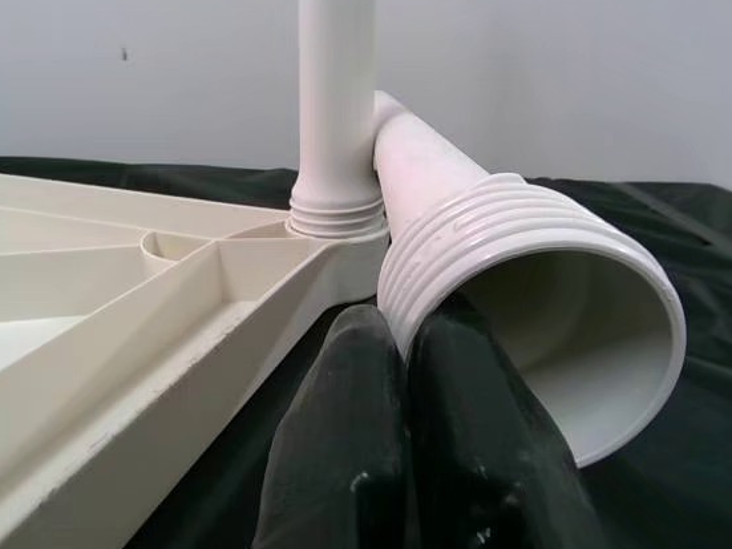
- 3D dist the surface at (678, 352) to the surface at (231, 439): 15.0cm.
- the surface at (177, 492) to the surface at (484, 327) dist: 13.4cm.
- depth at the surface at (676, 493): 17.9cm.
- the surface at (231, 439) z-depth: 18.9cm.
